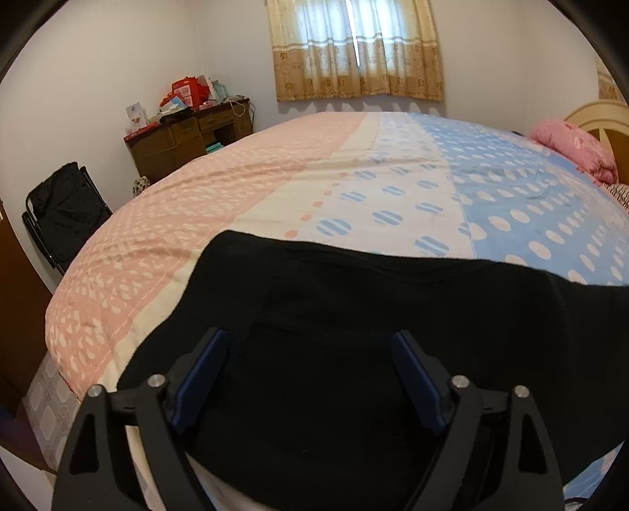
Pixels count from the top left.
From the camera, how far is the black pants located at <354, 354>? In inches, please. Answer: Roughly 4.2 in from the viewpoint.
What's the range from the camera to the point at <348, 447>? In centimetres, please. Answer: Its depth is about 7.6 cm.
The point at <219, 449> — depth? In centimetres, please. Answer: Somewhere near 7.2 cm.
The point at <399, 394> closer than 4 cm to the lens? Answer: No.
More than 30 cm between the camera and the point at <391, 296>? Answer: No.
